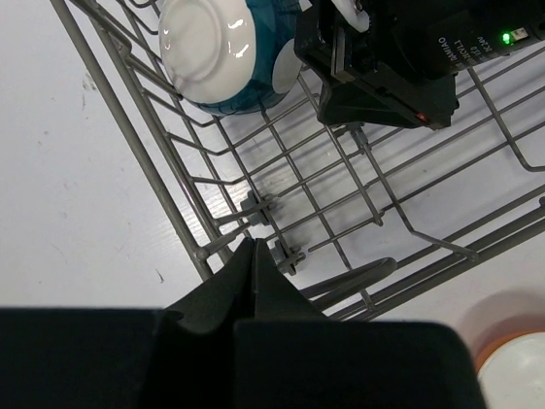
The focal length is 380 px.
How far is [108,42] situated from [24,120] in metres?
0.29

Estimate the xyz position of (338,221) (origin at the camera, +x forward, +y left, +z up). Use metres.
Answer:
(0.365, -0.063, -0.017)

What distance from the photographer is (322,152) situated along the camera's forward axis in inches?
14.33

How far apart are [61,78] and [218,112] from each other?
21.7 cm

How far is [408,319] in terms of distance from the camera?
362 mm

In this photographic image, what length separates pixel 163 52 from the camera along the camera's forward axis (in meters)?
0.28

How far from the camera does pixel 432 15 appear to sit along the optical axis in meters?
0.15

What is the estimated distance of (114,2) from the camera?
0.39 m

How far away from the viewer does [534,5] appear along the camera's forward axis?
0.442 ft

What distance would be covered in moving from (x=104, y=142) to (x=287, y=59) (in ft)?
0.74

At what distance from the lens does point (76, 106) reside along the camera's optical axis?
1.292 ft

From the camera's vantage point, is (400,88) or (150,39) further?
(150,39)

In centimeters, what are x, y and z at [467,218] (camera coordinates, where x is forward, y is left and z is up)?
(35.2, -18.1, -1.3)

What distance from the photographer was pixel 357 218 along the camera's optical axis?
1.191 feet

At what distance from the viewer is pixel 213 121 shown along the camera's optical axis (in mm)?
372

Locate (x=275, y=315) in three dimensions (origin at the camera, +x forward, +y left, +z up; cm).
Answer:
(7.6, -0.1, -2.2)

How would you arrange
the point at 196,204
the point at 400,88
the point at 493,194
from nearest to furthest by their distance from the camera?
the point at 400,88 → the point at 196,204 → the point at 493,194

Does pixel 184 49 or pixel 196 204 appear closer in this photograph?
pixel 196 204

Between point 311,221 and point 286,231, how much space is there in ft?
0.09

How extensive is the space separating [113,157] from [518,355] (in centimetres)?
43.0

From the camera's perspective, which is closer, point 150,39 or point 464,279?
point 464,279

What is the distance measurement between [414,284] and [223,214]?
8.11 inches

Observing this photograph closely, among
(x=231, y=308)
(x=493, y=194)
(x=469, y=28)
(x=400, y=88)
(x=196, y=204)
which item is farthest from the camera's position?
(x=493, y=194)
